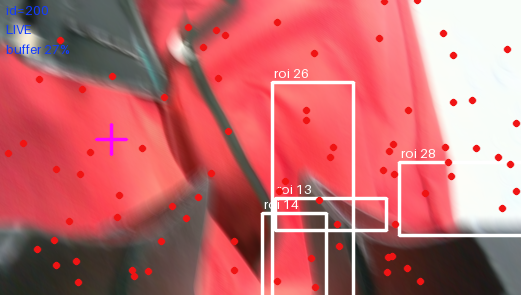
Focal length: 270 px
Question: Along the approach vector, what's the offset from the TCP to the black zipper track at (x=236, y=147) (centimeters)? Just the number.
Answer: 5

